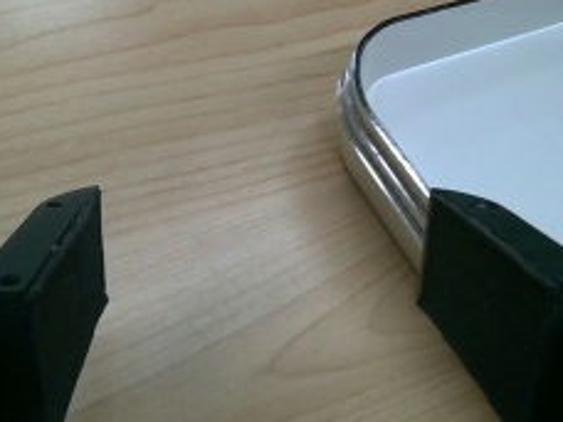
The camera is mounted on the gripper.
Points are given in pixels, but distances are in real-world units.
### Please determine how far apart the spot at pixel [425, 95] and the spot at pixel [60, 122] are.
It's about 0.123 m.

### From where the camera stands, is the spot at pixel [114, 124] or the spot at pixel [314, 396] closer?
The spot at pixel [314, 396] is in front.

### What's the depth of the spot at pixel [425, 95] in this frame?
Around 0.192 m.

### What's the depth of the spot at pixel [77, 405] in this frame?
0.120 m from the camera.

